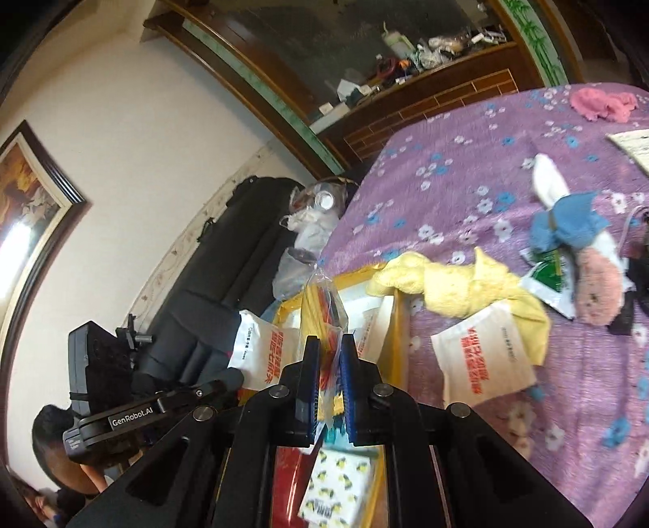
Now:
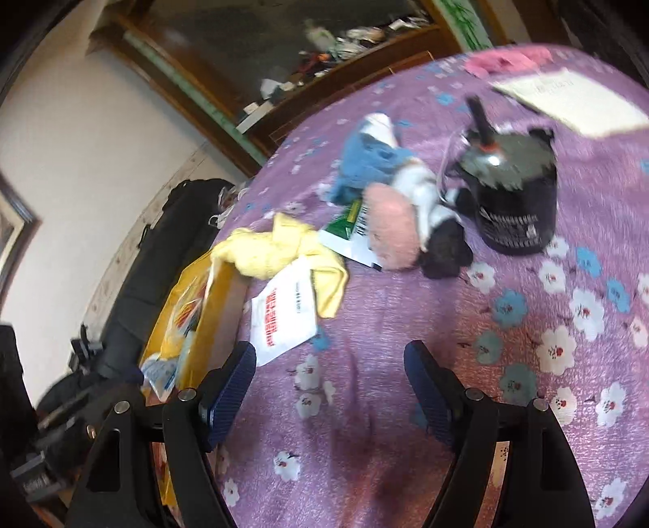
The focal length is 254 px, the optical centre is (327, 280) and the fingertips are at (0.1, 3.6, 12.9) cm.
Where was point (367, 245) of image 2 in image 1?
[568, 299]
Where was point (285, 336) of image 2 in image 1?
[494, 385]
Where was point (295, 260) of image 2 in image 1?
[495, 303]
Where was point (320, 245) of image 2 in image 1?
[525, 291]
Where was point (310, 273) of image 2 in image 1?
[513, 319]
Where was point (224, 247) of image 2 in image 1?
[405, 275]
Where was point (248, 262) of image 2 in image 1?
[443, 298]
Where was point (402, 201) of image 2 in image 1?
[617, 272]
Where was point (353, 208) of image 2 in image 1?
[555, 260]
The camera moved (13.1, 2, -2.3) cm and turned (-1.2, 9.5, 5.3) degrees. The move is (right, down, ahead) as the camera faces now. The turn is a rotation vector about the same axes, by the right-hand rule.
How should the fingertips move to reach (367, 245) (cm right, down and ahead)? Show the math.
Same point in image 1: (568, 299)
Lens distortion: too large to triangulate
Estimated depth ≈ 17.3 cm
Right of the camera = (x − centre x) × depth / focal length = (367 − 327) × 17.3 / 254 = 2.7 cm
Down from the camera = (y − centre y) × depth / focal length = (245 − 280) × 17.3 / 254 = -2.4 cm
From the fingertips = (right, down, depth) − fingertips = (2.7, -2.4, 17.3) − (0.1, 3.6, 12.9) = (2.6, -6.0, 4.4) cm
If I closed now, would that point be between the fingertips? no
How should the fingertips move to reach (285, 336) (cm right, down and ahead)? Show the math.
Same point in image 1: (494, 385)
Lens distortion: too large to triangulate
Estimated depth ≈ 18.0 cm
Right of the camera ≈ -3.1 cm
Down from the camera ≈ 4.1 cm
From the fingertips = (right, down, depth) − fingertips = (-3.1, 4.1, 18.0) − (0.1, 3.6, 12.9) = (-3.2, 0.5, 5.1) cm
If I closed now, would that point be between the fingertips? no
